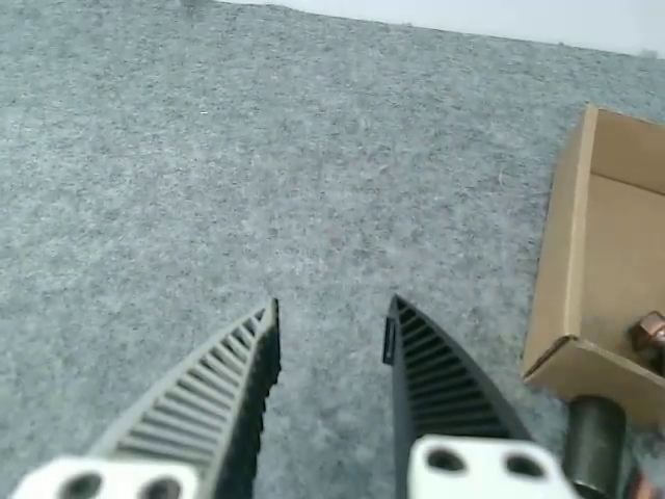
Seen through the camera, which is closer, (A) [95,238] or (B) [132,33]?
(A) [95,238]

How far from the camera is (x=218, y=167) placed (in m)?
0.276

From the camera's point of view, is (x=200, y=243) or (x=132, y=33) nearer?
(x=200, y=243)

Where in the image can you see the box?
[566,270]

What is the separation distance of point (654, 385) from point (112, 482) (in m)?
0.181

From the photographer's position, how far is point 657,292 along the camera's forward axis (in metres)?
0.246

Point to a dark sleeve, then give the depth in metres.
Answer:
[594, 448], 0.178 metres

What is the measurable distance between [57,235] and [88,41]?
0.179m

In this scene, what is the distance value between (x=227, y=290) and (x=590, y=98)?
296 mm

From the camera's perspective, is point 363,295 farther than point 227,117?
No

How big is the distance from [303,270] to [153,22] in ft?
0.822

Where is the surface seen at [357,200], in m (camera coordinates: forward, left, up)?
(0.269, -0.014, 0.030)

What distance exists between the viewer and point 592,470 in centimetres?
17.4

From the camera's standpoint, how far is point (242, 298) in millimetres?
226

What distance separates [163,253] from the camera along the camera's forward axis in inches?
9.36

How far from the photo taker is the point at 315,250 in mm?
246

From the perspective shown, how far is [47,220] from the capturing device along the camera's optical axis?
245 millimetres

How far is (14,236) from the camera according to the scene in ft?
0.778

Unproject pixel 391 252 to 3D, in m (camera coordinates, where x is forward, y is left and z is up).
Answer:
(0.248, -0.031, 0.000)
